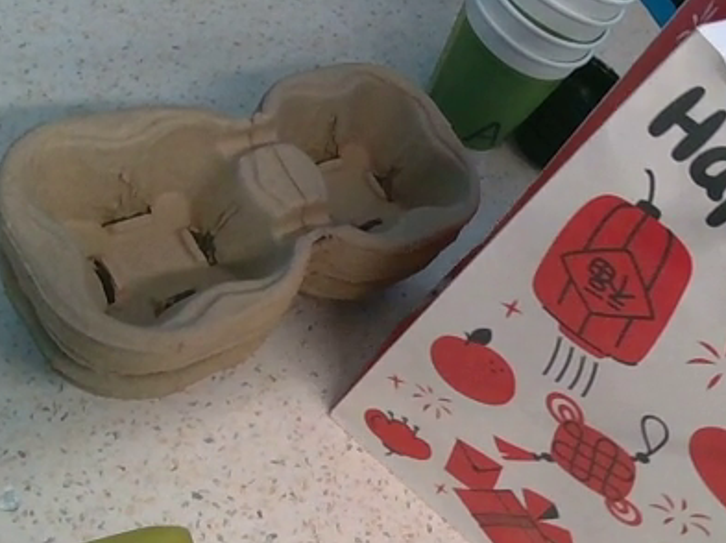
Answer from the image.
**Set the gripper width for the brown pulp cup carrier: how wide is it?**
101 millimetres.

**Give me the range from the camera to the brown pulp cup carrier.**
316 millimetres.

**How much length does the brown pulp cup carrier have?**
213 millimetres.

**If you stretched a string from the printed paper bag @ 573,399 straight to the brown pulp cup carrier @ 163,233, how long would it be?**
193 millimetres.

